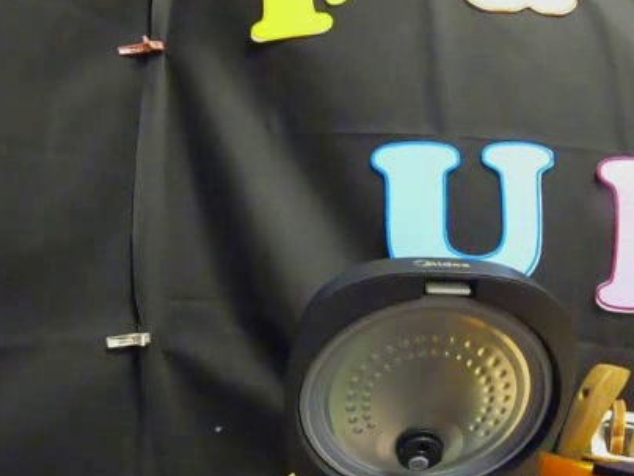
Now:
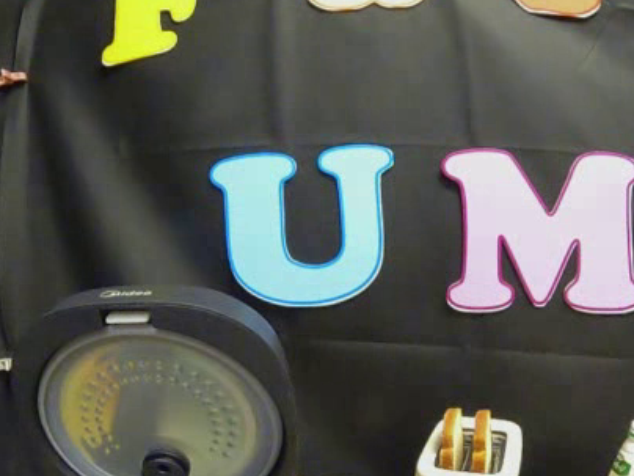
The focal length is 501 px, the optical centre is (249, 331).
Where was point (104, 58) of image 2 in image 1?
[253, 34]
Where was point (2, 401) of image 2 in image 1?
[129, 379]
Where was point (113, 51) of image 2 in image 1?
[264, 27]
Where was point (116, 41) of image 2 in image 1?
[266, 18]
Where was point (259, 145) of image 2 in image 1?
[422, 134]
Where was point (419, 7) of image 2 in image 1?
[570, 15]
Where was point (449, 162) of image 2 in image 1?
[604, 167]
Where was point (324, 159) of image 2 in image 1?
[487, 153]
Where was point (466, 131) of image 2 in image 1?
[618, 138]
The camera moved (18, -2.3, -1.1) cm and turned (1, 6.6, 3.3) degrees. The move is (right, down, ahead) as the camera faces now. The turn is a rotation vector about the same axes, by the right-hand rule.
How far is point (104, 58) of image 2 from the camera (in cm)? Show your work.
In image 1: (253, 34)
Lens distortion: too large to triangulate
Depth ≈ 90.6 cm
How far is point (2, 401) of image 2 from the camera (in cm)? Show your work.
In image 1: (129, 379)
Lens distortion: too large to triangulate
Depth ≈ 101.0 cm
